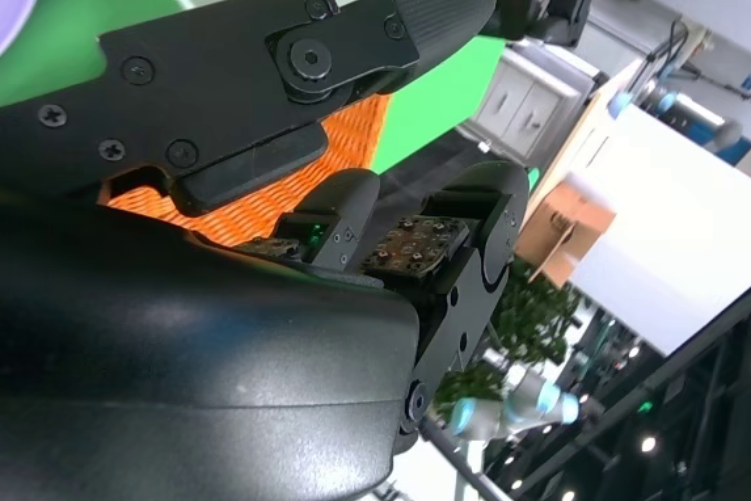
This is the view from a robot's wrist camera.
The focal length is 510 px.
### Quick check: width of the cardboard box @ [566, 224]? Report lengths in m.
0.430

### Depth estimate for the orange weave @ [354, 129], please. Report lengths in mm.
490

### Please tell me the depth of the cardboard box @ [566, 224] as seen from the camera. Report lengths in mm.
2346

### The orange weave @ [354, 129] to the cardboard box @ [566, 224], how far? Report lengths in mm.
2003

